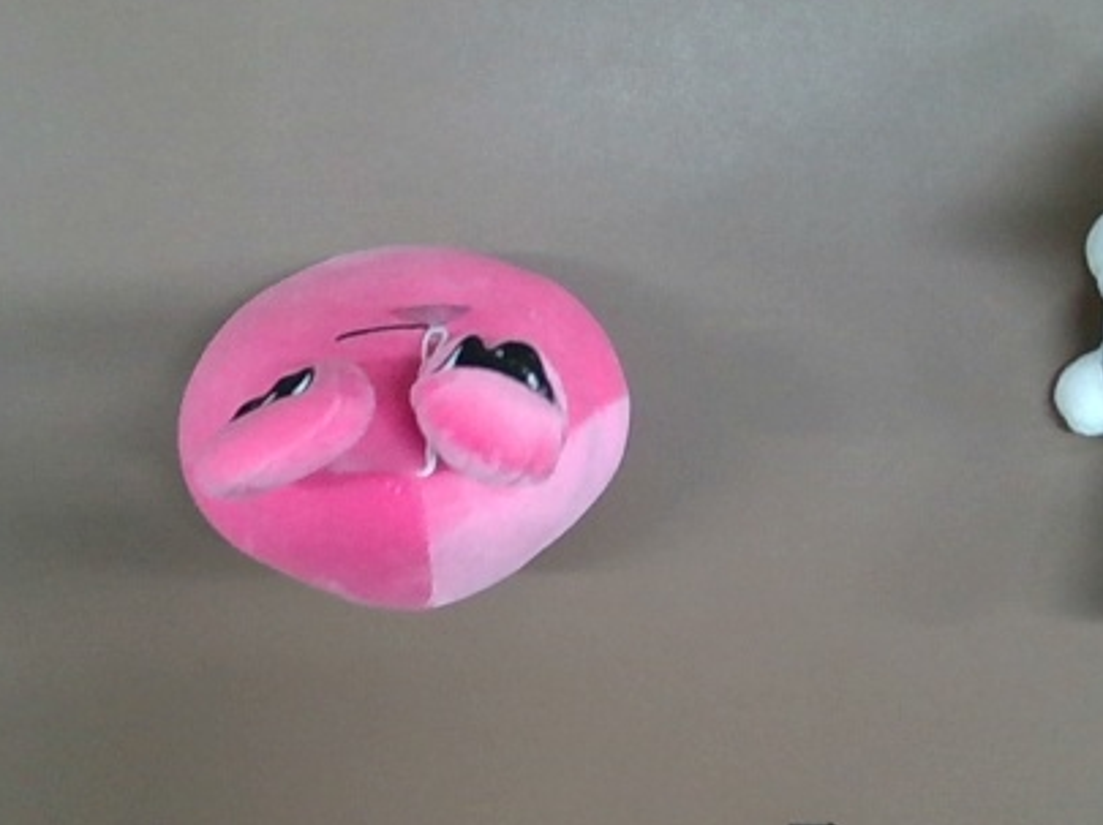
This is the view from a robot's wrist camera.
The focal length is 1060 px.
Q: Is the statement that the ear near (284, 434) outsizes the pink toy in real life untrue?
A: yes
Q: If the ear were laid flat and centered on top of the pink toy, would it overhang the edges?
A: no
